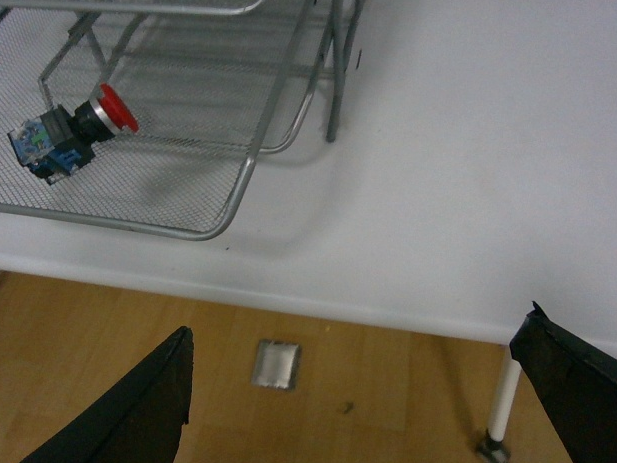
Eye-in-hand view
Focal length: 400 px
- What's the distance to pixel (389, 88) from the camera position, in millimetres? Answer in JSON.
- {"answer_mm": 441}
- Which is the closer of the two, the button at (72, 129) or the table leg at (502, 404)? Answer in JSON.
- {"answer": "button"}
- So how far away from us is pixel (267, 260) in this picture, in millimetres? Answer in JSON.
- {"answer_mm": 337}
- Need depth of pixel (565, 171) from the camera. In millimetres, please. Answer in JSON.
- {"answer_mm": 370}
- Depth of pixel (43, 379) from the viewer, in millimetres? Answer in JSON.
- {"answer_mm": 1071}
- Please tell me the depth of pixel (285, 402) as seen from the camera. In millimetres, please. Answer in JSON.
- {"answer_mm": 996}
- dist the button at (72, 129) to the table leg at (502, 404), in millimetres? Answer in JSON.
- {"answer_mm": 904}
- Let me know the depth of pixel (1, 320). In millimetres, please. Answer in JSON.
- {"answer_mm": 1178}
